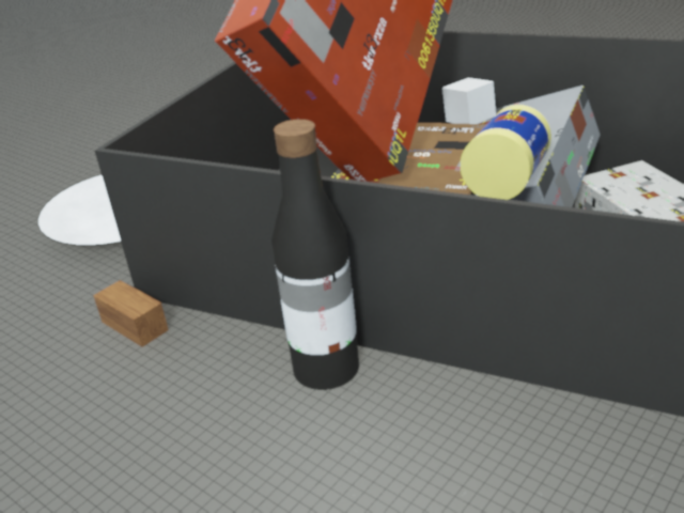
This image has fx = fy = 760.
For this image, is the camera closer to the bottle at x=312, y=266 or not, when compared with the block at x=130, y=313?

yep

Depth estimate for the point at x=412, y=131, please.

72.3 cm

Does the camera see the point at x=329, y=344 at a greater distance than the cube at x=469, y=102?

nope

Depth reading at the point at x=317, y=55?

63.1 cm

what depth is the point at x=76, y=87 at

140.8 cm

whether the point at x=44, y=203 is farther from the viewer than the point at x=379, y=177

yep

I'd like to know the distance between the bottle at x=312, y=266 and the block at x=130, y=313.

22.5 cm

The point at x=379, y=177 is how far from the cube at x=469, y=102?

19.9 cm

